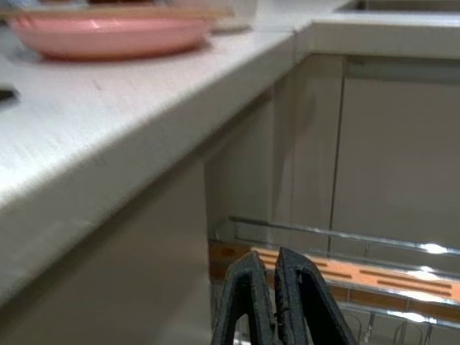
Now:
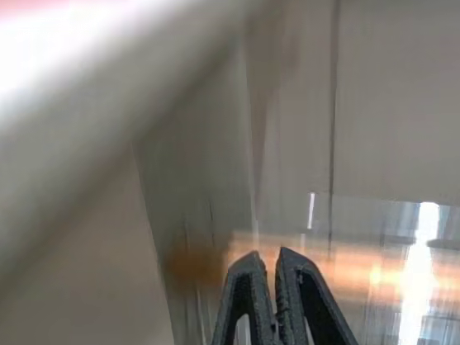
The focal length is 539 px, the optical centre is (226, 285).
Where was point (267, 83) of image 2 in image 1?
[289, 132]
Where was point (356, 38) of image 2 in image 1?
[356, 104]
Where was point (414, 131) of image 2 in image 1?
[398, 176]
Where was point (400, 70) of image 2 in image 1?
[388, 130]
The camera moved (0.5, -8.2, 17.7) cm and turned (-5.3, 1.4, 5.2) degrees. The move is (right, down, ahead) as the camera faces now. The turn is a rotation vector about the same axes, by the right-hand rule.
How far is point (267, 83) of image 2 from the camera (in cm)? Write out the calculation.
Match in image 1: (289, 132)
Lens distortion: small
Corrected for the turn = (289, 132) rotated by (5.3, -1.4, -5.2) degrees = (261, 72)
Disparity in y = 72 − 83 = -11 px
Pixels from centre = 72 − 285 = -213 px
Depth = (focal length × move down − pixels from centre × move ahead) ÷ disparity = (539 × (-8.2) − (-213) × 17.7) ÷ (-11) = (-4419.8 − (-3770.1)) ÷ (-11) = -649.7 ÷ (-11) = 59.1 cm
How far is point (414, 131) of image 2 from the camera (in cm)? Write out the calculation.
Match in image 1: (398, 176)
Lens distortion: small
Corrected for the turn = (398, 176) rotated by (5.3, -1.4, -5.2) degrees = (375, 109)
Disparity in x = 375 − 414 = -39 px
Pixels from centre = 375 − 226 = 149 px
Depth = (focal length × move right − pixels from centre × move ahead) ÷ disparity = (539 × 0.5 − 149 × 17.7) ÷ (-39) = (269.5 − 2637.3) ÷ (-39) = -2367.8 ÷ (-39) = 60.7 cm
